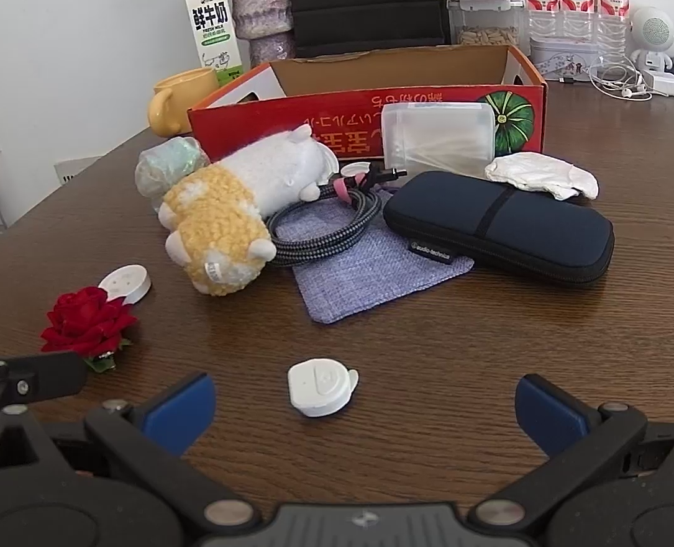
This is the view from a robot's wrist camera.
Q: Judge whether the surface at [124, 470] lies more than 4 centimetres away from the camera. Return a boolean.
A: True
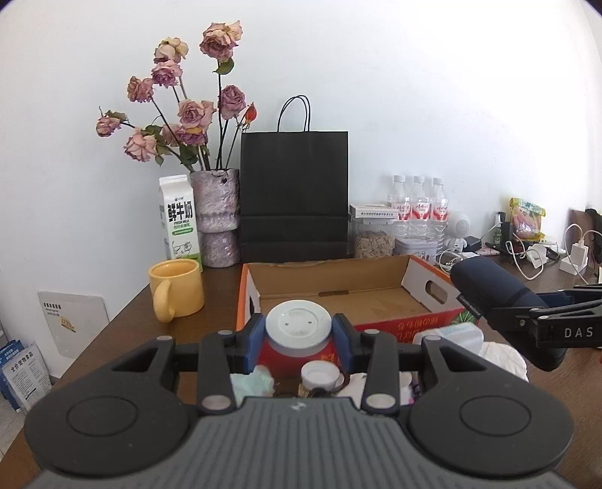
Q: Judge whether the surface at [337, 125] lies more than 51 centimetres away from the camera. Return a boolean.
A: True
